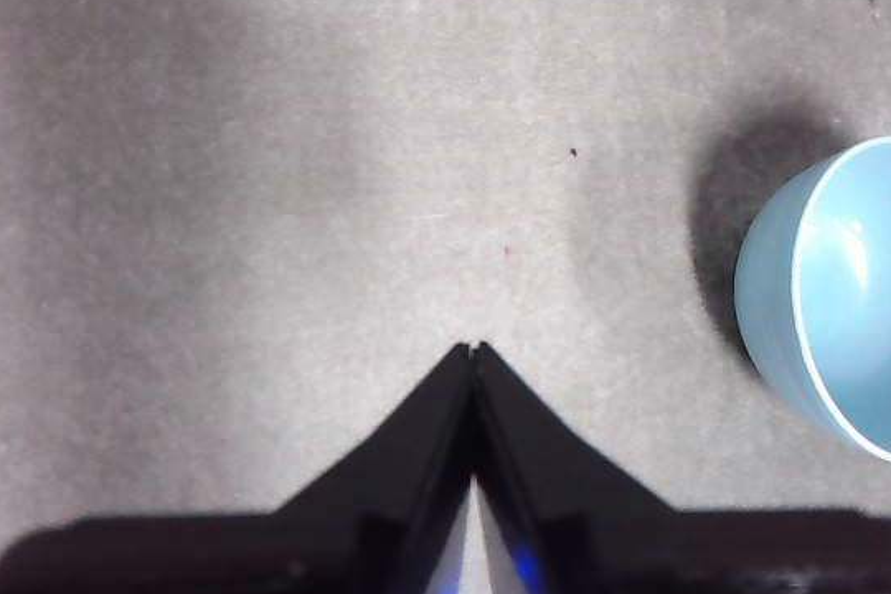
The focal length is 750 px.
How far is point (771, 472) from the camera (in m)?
0.312
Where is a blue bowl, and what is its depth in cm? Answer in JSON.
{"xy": [872, 297], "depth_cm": 33.2}
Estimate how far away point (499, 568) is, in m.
0.101
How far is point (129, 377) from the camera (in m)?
0.221
